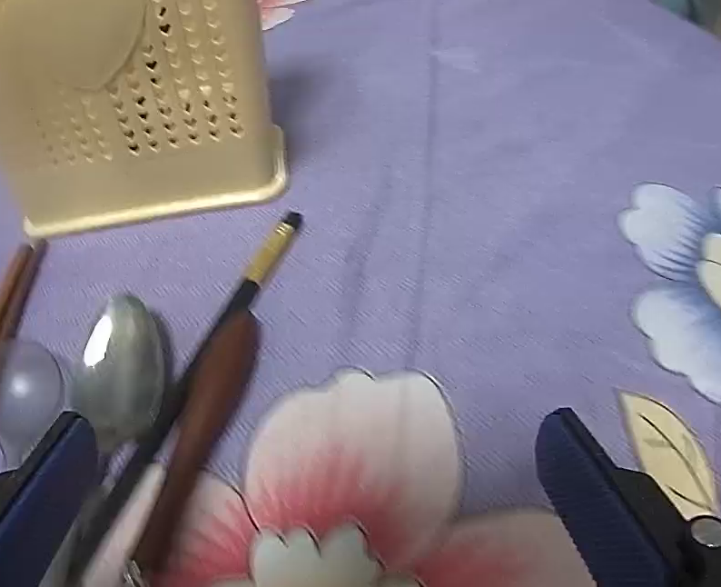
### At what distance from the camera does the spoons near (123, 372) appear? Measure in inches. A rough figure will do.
7 in.

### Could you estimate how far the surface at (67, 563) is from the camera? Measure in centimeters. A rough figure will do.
14 cm.

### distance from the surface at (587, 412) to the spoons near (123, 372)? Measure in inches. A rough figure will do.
6 in.

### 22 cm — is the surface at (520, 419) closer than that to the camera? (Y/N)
Y.

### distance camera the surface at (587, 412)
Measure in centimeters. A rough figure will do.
17 cm.

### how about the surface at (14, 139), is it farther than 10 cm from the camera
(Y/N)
Y.

